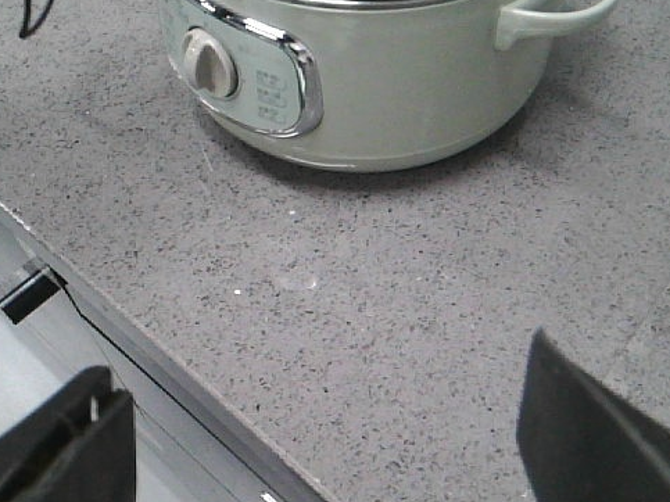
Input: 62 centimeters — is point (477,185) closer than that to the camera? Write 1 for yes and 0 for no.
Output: 1
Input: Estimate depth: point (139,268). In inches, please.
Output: 15 inches.
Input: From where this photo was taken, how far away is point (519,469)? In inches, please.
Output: 13 inches.
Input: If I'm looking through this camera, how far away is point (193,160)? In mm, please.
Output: 436 millimeters.
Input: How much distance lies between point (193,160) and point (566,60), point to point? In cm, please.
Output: 27 centimeters.
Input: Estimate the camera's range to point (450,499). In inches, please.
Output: 13 inches.
